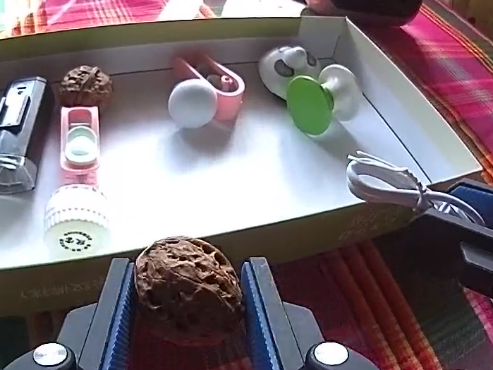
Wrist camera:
Question: Take the shallow cardboard box at [260, 188] as the reference point: in the frame, is the wrinkled brown walnut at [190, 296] up or down from it?
Answer: down

Question: Is the wrinkled brown walnut less than 16 mm wide?
Answer: nope

Question: If the wrinkled brown walnut stays put, does the shallow cardboard box at [260, 188] need a nudge closer to the camera or farther from the camera to meet it?
Answer: closer

